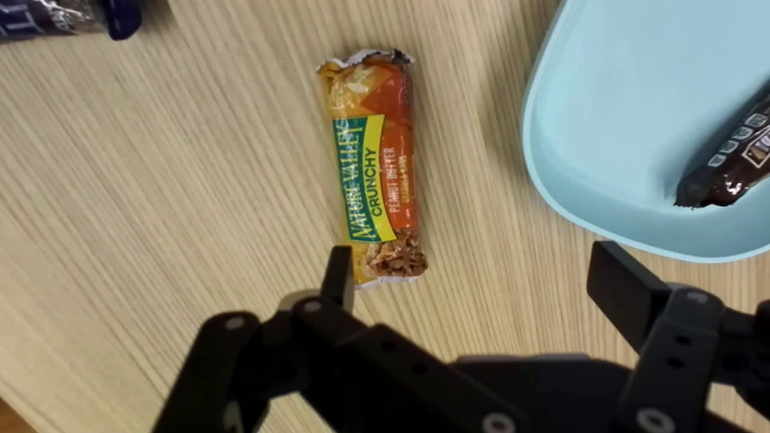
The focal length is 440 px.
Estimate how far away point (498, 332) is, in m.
0.29
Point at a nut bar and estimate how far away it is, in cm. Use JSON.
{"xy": [367, 80], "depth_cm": 19.5}
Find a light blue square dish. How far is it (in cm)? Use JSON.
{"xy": [653, 67], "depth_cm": 22.2}
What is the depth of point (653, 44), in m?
0.22
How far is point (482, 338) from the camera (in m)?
0.29
